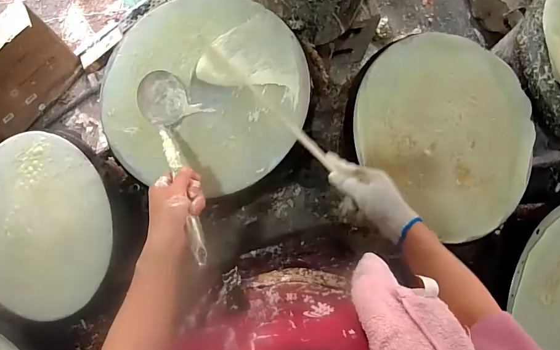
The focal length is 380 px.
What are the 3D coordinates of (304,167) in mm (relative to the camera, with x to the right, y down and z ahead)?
(63, -19, 975)

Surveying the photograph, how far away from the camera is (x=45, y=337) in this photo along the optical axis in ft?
2.33

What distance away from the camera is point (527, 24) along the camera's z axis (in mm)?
699

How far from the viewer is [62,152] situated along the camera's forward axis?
25.34 inches

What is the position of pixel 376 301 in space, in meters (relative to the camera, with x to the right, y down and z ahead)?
(0.089, 0.112, 0.320)

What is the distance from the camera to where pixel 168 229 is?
0.46m

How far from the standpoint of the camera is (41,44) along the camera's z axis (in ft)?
4.18

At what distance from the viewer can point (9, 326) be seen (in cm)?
68.0

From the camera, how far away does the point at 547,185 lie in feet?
2.59

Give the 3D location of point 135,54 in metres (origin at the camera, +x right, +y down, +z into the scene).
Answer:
(-0.266, -0.228, 0.648)

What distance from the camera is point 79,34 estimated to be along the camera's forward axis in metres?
1.53

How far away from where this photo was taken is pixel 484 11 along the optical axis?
1428 millimetres
